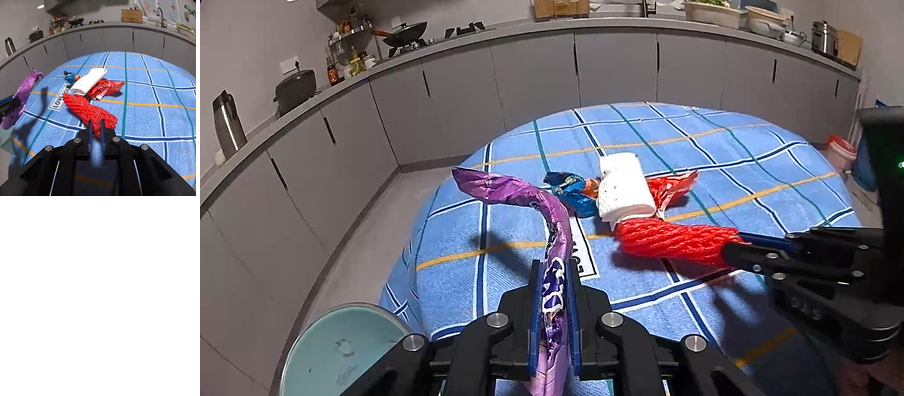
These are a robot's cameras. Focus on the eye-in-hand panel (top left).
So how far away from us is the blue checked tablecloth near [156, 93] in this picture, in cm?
approx. 20.0 cm
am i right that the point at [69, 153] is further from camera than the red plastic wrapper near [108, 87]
no
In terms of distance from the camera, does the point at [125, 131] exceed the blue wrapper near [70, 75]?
no
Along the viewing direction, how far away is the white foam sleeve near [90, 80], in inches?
approx. 8.0 in
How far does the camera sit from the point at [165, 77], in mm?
approx. 235 mm
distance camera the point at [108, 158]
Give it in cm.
approx. 6.7 cm
